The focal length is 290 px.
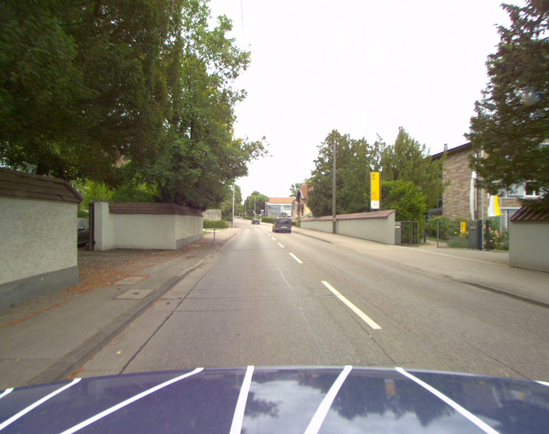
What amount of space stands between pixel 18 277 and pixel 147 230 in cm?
939

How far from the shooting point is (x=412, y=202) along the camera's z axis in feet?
66.9

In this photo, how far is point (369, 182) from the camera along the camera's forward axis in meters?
24.7

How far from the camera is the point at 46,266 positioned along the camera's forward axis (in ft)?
16.8

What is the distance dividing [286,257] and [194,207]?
8212 millimetres

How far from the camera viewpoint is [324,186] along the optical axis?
124 feet

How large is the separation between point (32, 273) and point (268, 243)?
50.9ft

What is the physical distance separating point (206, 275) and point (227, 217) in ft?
151

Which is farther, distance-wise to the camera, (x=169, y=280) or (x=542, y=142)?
(x=542, y=142)

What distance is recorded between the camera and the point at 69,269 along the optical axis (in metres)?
5.78

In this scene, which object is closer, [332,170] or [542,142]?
[542,142]

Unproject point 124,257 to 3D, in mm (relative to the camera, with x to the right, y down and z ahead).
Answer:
(-6296, 1715, 11575)

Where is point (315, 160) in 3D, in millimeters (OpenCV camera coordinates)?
(5602, -7889, 41515)

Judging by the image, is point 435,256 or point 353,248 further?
point 353,248

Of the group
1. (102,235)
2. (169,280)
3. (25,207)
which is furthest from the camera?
(102,235)

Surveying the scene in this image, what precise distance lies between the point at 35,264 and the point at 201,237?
52.7ft

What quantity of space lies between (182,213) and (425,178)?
62.4ft

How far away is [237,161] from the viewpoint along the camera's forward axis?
550 inches

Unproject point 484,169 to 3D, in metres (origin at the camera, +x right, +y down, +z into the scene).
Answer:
(6.60, -1.51, 9.79)

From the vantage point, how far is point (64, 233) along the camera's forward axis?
5641mm

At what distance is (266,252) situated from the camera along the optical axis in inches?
572

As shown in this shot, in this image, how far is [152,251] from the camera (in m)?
13.7

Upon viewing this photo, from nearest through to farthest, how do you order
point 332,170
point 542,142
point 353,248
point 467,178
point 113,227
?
point 542,142 → point 113,227 → point 353,248 → point 467,178 → point 332,170
